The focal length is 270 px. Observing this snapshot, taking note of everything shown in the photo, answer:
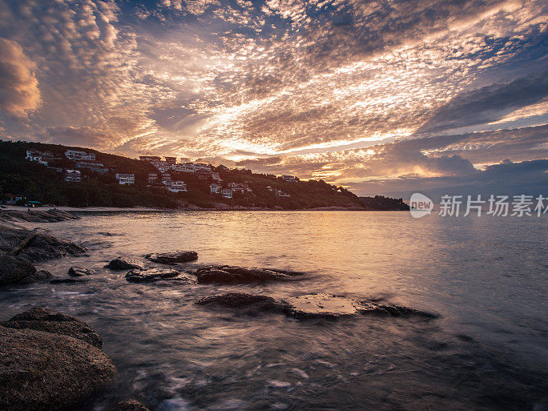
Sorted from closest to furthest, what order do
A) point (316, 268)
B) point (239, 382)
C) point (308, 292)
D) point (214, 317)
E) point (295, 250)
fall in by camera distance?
point (239, 382)
point (214, 317)
point (308, 292)
point (316, 268)
point (295, 250)

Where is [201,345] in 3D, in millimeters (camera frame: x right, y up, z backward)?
(-1667, -3224, -6224)

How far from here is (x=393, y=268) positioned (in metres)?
16.4

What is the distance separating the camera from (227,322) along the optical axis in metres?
7.56

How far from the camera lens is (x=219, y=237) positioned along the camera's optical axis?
2950 cm

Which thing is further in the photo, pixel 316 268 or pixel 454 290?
pixel 316 268

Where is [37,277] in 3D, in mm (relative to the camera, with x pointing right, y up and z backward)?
(-9206, -2822, -10387)

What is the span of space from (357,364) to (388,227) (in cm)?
5423

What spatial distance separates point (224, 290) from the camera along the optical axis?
1058 centimetres

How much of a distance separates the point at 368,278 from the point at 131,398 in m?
11.8

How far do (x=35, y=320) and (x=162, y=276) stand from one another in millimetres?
6472

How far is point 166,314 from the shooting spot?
7996mm

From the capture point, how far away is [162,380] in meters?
4.87

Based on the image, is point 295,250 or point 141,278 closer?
point 141,278

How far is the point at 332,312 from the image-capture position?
8303 millimetres

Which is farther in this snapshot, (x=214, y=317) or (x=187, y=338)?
(x=214, y=317)

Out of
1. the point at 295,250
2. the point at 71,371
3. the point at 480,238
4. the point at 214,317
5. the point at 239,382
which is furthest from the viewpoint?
the point at 480,238

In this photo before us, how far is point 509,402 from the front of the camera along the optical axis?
473 centimetres

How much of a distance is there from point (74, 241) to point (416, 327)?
82.8ft

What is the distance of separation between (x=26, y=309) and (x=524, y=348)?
13.2 meters

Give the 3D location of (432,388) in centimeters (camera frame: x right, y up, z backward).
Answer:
(284, -331, -500)

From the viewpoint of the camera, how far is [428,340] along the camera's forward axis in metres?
6.96

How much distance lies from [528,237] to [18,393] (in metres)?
50.3
